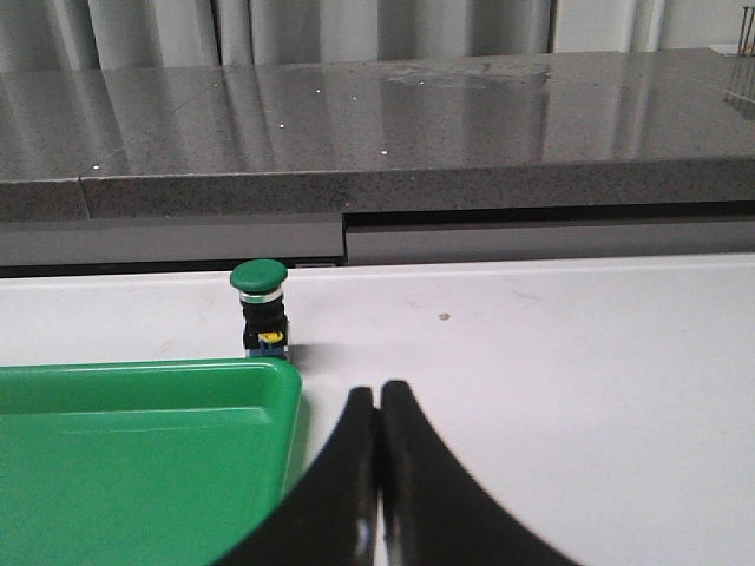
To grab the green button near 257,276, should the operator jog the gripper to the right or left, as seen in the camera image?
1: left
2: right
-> 1
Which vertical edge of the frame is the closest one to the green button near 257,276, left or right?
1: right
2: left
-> 2
